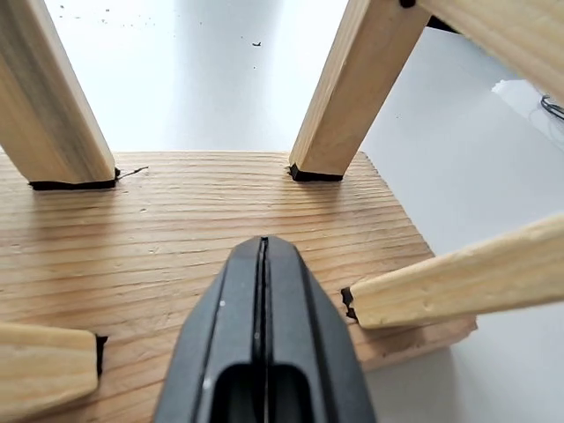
- how much farther the point at (84, 242) is than the point at (528, 33) (inches): 1.9
- measured distance the point at (129, 397) to the point at (84, 242) (inches): 2.7
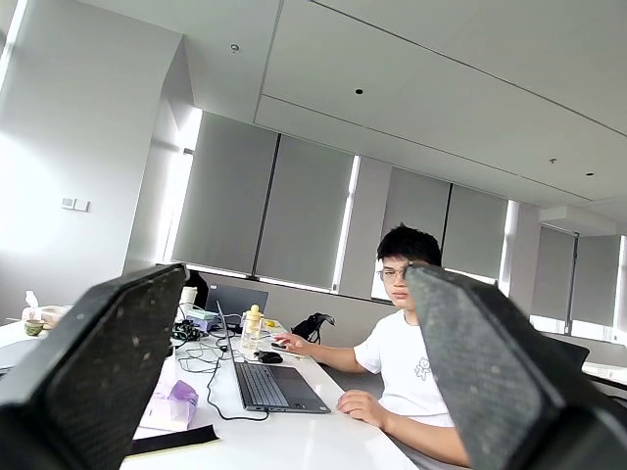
- how much farther the point at (263, 46) is than the point at (280, 450) (inches): 61.8
- measured distance the point at (186, 427) to the point at (407, 345) (inches): 26.7
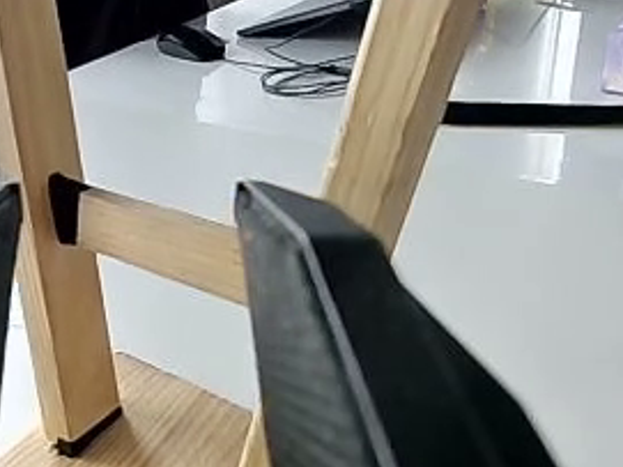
- how much farther the point at (614, 208) is than the point at (19, 162) (inches): 11.5
- measured distance the point at (56, 337) to the point at (19, 162) (inches): 3.1
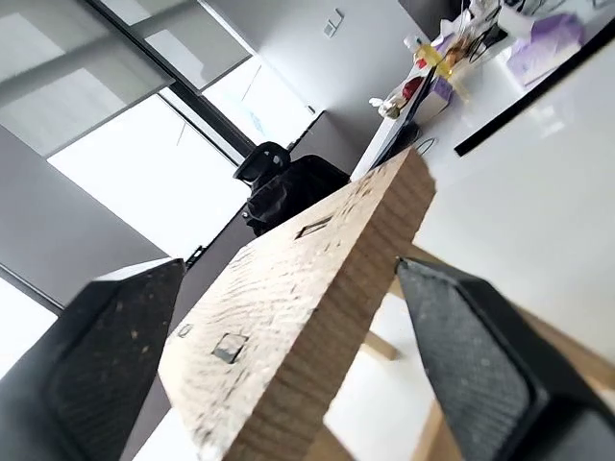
- how much farther the point at (125, 92) is than the point at (578, 411) (inches): 69.8
- measured distance the point at (578, 411) to the point at (125, 92) (inches): 91.4
